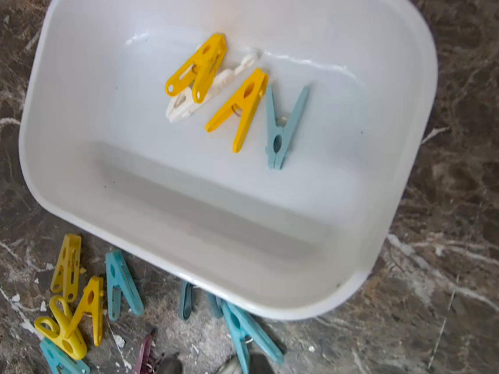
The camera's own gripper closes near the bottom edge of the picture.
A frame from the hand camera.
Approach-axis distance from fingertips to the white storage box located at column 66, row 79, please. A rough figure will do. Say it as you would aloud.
One hundred eighty-two millimetres.

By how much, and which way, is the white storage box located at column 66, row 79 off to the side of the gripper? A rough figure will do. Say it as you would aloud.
Left: one hundred sixteen millimetres.

